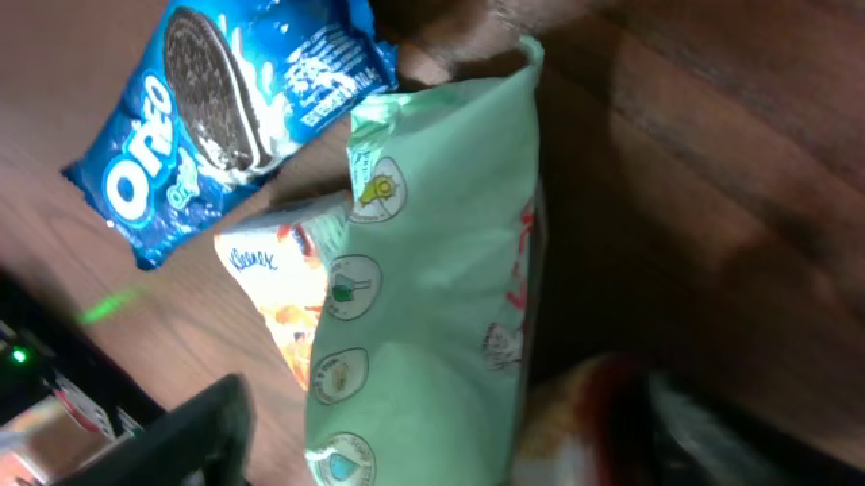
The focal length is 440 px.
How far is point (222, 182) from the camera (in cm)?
15.2
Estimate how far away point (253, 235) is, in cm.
14.4
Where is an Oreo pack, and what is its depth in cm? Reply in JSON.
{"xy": [260, 66], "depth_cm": 11.0}
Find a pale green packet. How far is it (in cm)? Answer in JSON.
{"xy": [419, 335], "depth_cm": 8.3}
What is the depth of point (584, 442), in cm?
8.3
